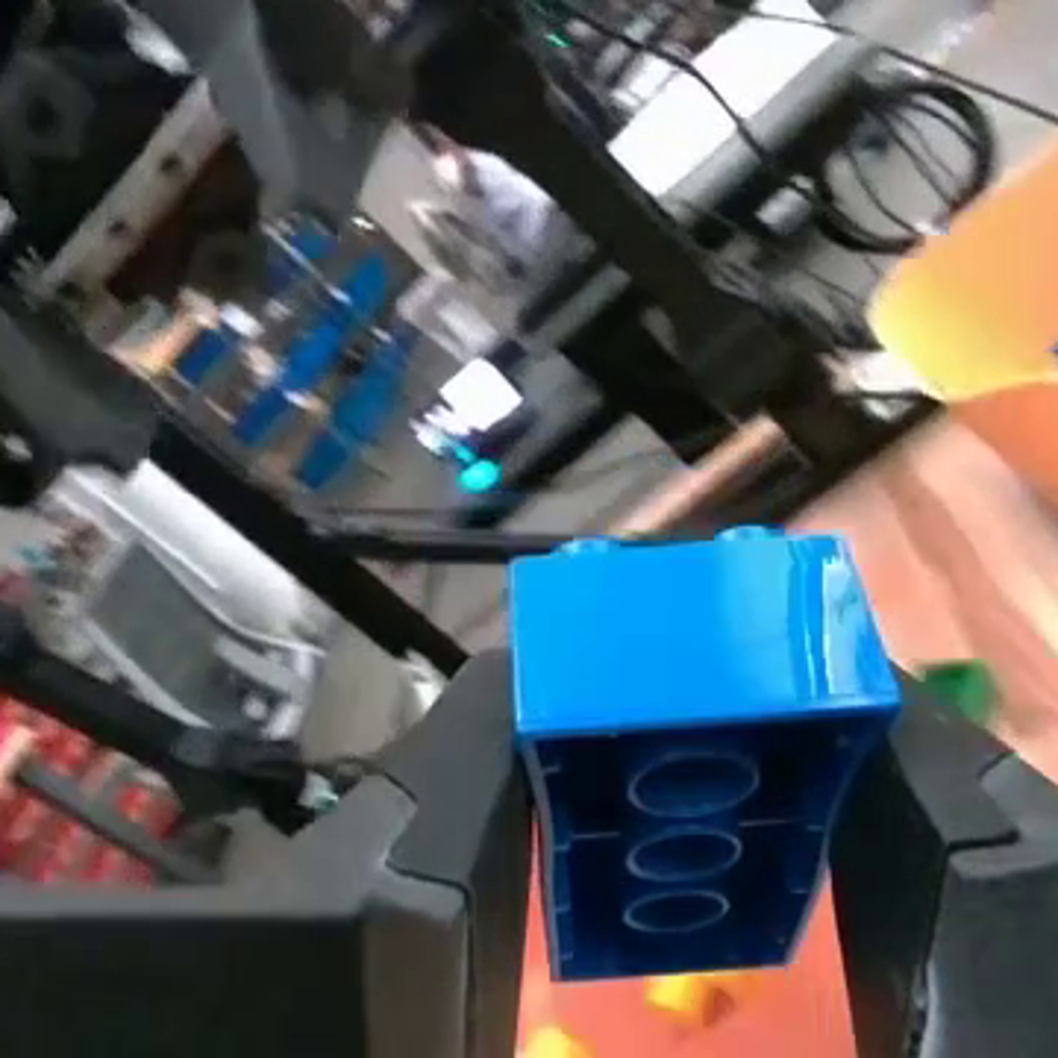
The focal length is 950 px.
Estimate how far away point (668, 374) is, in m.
1.04
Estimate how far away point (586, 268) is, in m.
1.05
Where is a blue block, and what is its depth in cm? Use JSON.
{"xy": [706, 680], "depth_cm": 7.7}
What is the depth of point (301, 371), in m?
4.60
